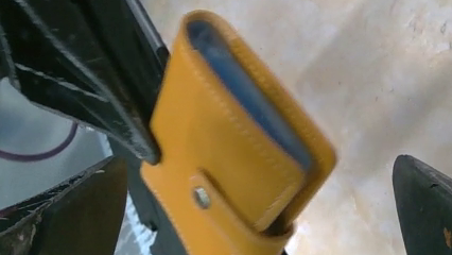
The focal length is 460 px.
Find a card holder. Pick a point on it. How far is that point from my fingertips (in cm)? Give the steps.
Where the fingertips would meet: at (259, 165), depth ≈ 14.9 cm
Card holder: at (242, 170), depth ≈ 15.7 cm
Ahead = object depth − fingertip depth = 15.7 − 14.9 = 0.8 cm
Right of the fingertips ≈ -0.6 cm
Down from the fingertips ≈ 0.3 cm
Distance = √(ahead² + right² + down²) = √(0.8² + (-0.6)² + 0.3²) = 1.0 cm
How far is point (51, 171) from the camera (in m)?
0.559
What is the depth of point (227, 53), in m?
0.161
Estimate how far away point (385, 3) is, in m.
0.302
